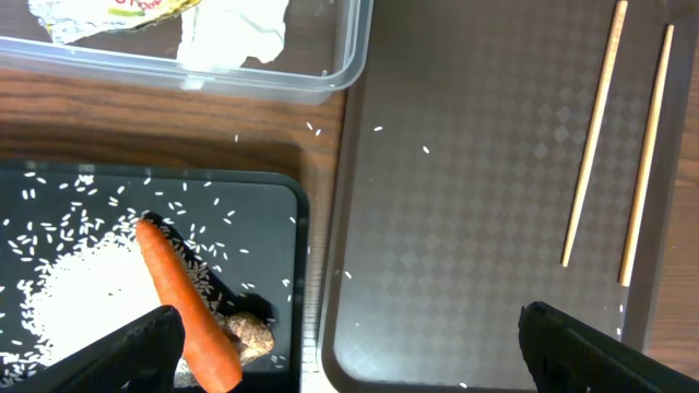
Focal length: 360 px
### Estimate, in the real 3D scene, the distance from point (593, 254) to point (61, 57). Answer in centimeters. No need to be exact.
43 cm

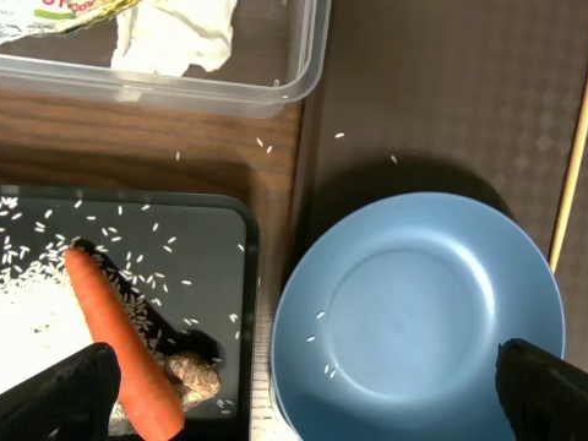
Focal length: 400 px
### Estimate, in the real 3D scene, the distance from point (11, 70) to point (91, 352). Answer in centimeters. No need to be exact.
19 cm

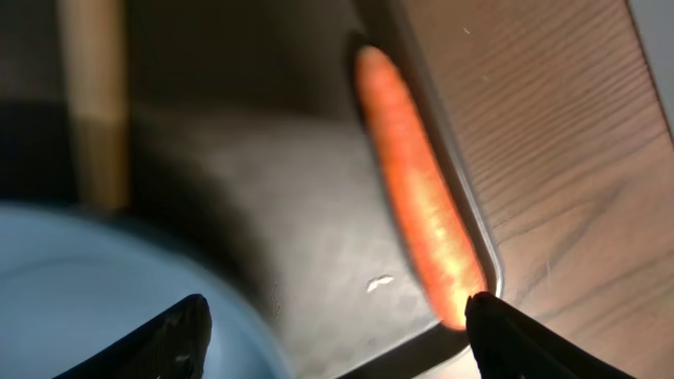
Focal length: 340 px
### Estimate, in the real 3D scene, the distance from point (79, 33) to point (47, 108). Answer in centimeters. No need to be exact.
3 cm

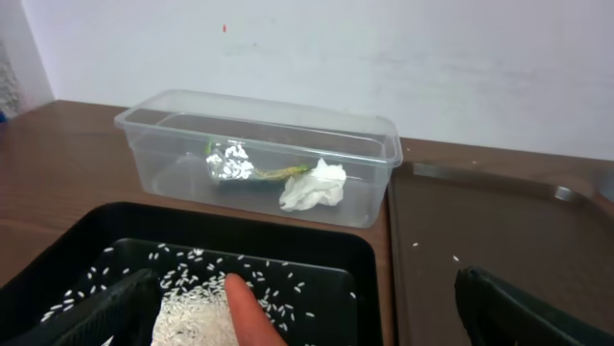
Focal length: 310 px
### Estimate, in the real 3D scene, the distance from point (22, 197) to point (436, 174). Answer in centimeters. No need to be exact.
56 cm

